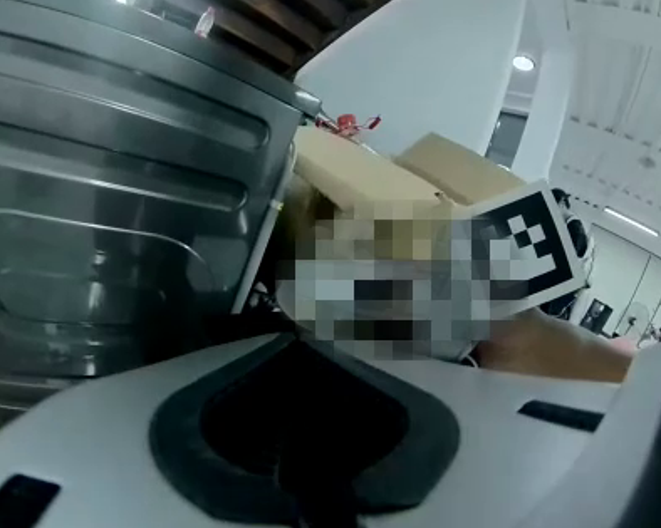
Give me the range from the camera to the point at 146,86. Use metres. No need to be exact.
0.19 metres
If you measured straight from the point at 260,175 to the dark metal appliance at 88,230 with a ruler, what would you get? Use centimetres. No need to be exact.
25 centimetres
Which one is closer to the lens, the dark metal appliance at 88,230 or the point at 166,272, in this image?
the dark metal appliance at 88,230
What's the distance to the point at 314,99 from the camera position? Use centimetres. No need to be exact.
32 centimetres
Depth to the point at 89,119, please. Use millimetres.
172 millimetres
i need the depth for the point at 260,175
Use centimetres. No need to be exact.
34 centimetres
